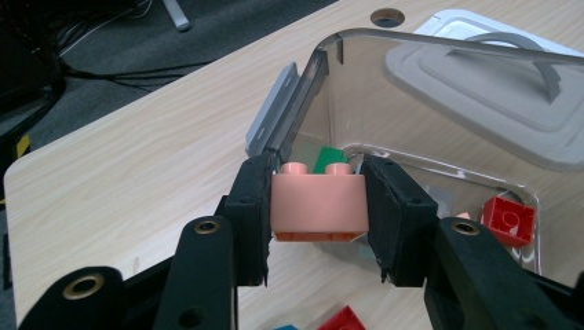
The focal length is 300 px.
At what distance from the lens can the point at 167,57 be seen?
145.8 cm

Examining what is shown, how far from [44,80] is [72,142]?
1302 mm

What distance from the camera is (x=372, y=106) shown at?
29.5 centimetres

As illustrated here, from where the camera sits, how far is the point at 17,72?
4.067ft

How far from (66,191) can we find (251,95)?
9.64 inches

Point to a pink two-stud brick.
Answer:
(317,206)

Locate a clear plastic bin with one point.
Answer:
(324,83)

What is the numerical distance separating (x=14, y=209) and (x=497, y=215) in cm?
50.0

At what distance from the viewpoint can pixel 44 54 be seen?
1354 millimetres

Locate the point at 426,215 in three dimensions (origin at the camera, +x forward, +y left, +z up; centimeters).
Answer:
(7.3, -3.3, -1.2)

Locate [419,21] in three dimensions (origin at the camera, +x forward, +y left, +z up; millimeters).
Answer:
(431, -185, 209)

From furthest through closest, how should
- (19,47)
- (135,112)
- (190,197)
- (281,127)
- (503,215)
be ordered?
1. (19,47)
2. (135,112)
3. (190,197)
4. (503,215)
5. (281,127)

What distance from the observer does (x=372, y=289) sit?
25.5 cm

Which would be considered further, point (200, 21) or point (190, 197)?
point (200, 21)

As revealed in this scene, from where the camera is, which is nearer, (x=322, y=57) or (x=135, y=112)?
(x=322, y=57)

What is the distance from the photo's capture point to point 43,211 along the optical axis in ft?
1.090

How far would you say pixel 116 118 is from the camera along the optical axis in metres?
0.395

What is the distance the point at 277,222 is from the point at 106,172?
1.083ft

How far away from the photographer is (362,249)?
270 millimetres

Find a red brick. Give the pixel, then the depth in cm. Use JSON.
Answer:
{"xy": [507, 220], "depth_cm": 25.1}
